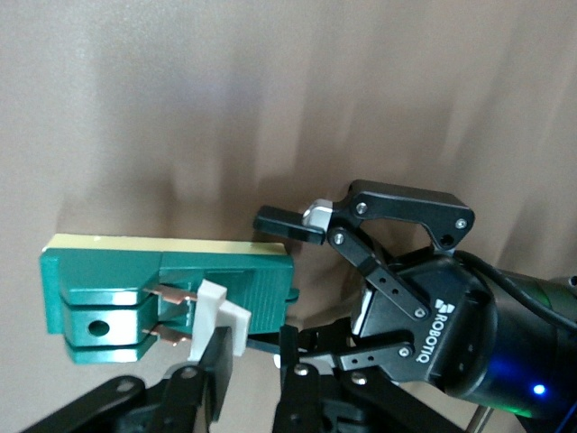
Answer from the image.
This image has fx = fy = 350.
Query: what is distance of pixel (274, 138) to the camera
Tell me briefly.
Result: Looks like 181 mm.
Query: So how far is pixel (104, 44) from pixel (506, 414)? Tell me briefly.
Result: approx 432 mm
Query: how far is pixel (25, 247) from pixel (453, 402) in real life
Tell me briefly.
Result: Around 341 mm, point to point.
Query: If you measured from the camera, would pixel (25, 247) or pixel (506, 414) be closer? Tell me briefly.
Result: Pixel (25, 247), by the look of it.
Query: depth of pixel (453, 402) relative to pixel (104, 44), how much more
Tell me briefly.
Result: 159 mm more distance.
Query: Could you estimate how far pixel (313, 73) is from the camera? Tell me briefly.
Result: The depth is 173 mm.
